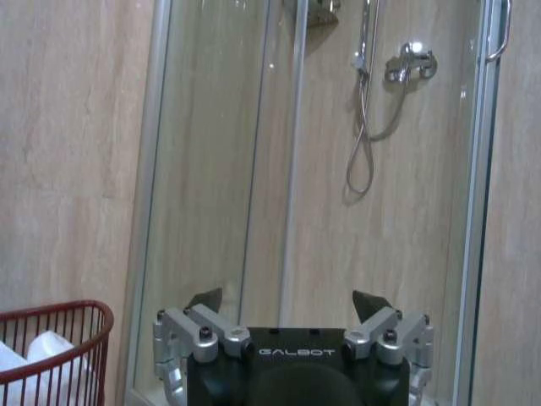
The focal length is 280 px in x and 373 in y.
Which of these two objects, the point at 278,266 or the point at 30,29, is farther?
the point at 278,266

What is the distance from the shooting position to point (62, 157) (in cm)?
65.0

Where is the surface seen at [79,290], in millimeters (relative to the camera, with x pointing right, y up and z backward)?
(-495, -163, -694)

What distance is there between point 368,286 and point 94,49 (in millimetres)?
1199

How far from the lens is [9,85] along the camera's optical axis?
0.568 meters

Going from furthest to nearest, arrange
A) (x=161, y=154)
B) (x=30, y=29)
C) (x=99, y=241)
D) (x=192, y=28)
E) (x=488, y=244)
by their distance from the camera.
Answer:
(x=488, y=244) > (x=192, y=28) > (x=161, y=154) > (x=99, y=241) > (x=30, y=29)

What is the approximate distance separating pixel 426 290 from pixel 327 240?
0.455 metres

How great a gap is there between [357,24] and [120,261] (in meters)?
1.340

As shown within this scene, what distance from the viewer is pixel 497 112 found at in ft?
3.509

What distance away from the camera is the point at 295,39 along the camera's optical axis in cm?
150.2

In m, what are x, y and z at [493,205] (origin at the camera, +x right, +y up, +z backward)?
(0.838, -0.001, -1.052)

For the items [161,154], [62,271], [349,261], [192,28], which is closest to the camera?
[62,271]

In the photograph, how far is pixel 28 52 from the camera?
1.930 feet

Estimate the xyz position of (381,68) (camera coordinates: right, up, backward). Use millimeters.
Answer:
(516, 496, -1330)

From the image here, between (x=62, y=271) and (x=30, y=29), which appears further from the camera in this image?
(x=62, y=271)

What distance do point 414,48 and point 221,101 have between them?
2.887 feet

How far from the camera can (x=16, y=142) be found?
580 millimetres

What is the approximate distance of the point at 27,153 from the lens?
1.955 ft

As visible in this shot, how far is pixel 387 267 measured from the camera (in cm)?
123.1

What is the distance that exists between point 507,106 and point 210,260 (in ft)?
3.998

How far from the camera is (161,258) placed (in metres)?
0.821

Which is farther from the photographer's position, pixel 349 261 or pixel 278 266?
pixel 278 266

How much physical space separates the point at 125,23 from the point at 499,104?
1345 mm
